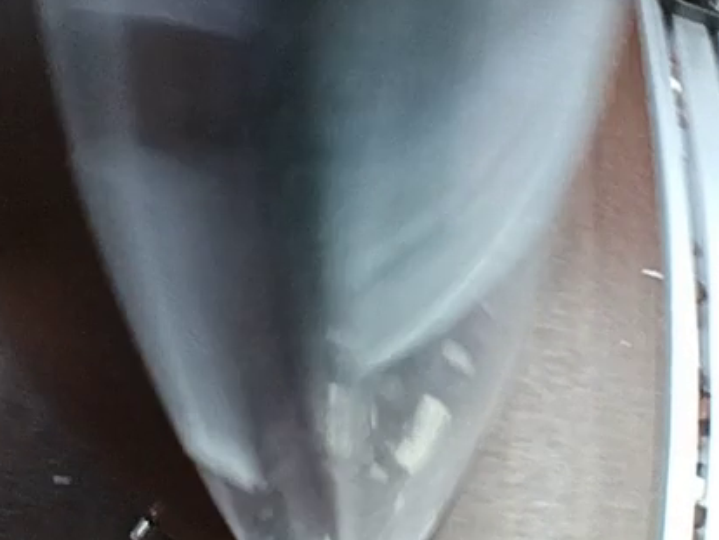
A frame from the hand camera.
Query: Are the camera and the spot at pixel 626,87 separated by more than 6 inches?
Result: Yes
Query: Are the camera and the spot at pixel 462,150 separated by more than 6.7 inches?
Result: Yes
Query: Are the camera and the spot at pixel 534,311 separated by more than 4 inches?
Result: Yes
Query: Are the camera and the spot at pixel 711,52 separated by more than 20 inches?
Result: No
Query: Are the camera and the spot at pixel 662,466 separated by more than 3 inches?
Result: Yes
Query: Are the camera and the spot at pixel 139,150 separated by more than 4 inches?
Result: Yes
